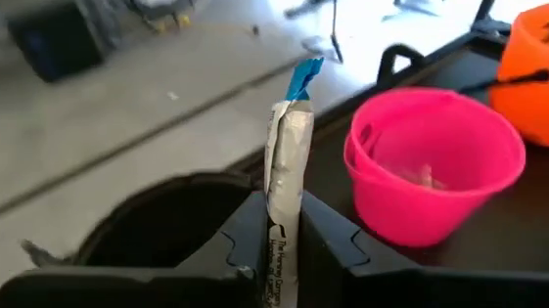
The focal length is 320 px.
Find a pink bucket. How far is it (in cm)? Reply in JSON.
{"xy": [422, 127], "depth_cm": 36.8}
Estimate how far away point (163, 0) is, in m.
3.081
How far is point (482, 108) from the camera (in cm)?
31.5
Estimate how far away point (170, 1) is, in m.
3.067
